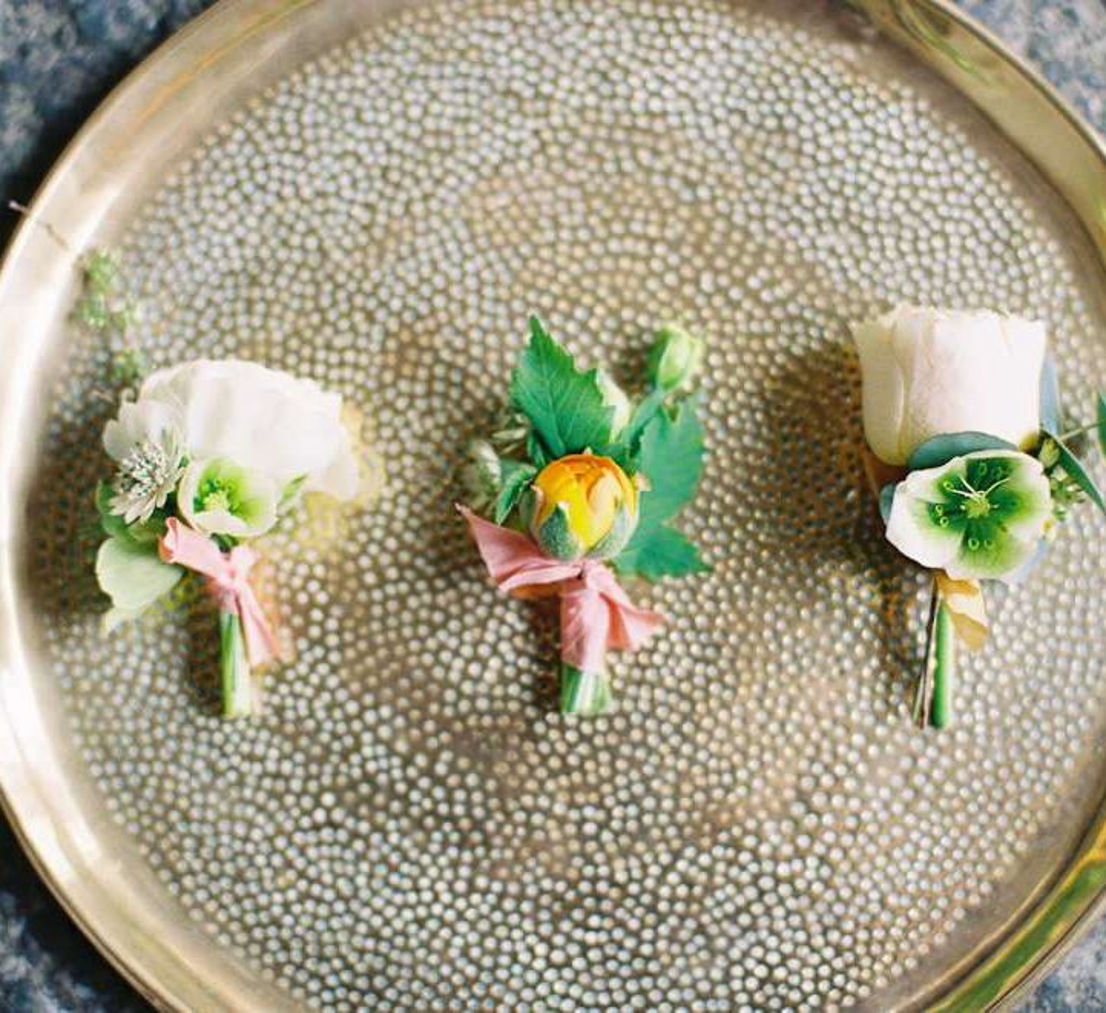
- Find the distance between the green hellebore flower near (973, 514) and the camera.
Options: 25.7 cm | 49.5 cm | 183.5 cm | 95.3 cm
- 49.5 cm
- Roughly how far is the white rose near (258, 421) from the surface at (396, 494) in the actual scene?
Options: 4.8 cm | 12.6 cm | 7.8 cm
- 4.8 cm
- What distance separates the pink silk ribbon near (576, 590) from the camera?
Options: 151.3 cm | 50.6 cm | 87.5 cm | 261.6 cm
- 50.6 cm
